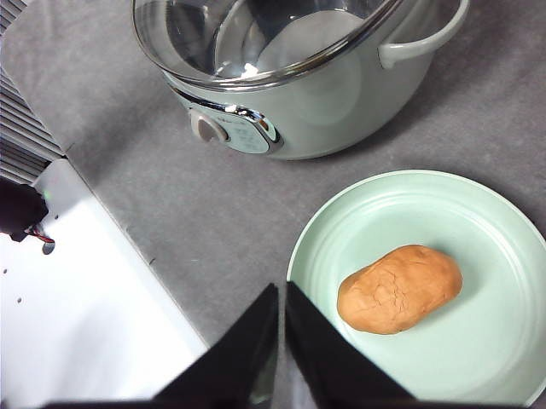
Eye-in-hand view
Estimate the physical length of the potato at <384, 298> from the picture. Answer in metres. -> 0.088 metres
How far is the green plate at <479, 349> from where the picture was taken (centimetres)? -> 28.5 centimetres
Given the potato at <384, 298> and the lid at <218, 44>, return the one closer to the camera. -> the potato
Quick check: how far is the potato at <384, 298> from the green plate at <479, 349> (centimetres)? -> 8.7 centimetres
